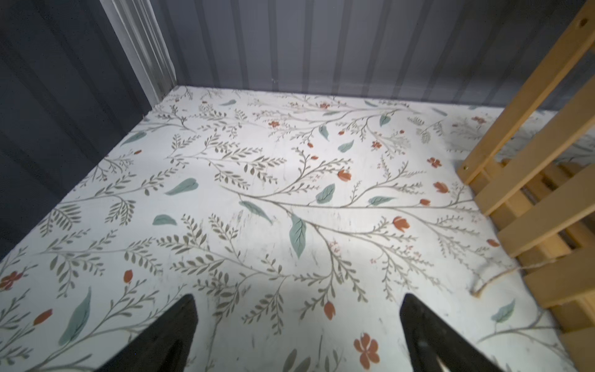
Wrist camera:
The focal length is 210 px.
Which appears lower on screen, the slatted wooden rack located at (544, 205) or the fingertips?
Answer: the fingertips
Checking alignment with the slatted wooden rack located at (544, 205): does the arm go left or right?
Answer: right
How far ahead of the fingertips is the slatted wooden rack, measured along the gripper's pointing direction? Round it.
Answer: 3 inches
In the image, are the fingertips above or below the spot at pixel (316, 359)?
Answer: above
